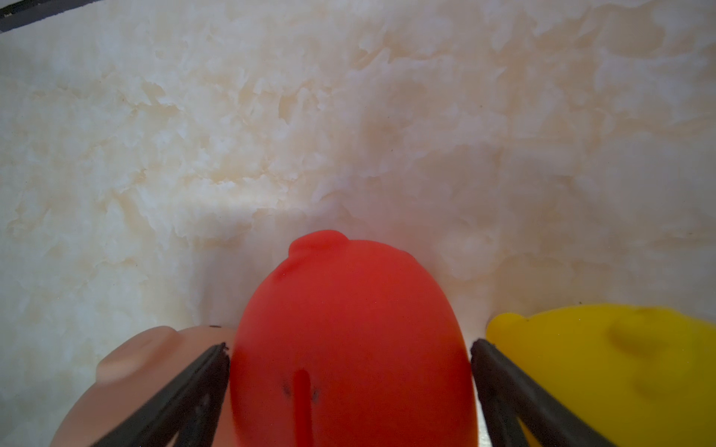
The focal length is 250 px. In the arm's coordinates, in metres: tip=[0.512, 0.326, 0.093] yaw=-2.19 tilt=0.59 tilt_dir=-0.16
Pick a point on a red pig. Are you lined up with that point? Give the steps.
Red pig: at (349, 329)
Going straight down, the gripper lands at: (350, 357)
Gap right in the image ≈ 0.004 m
Gap up in the image ≈ 0.015 m
Image right, in the arm's axes = (cos(yaw), sin(yaw)) = (cos(-2.19), sin(-2.19)) = (-0.580, -0.814)
Image up, in the arm's axes = (-sin(yaw), cos(yaw)) = (0.814, -0.580)
Move = gap right × image right + gap up × image up = 0.004 × (-0.580, -0.814) + 0.015 × (0.814, -0.580) = (0.010, -0.012) m
Goal = tip + move = (0.512, 0.326) + (0.010, -0.012) = (0.522, 0.314) m
Length of the move = √(0.010² + (-0.012)²) = 0.016 m
Lined up (within 0.02 m)? 0.016 < 0.02, so yes
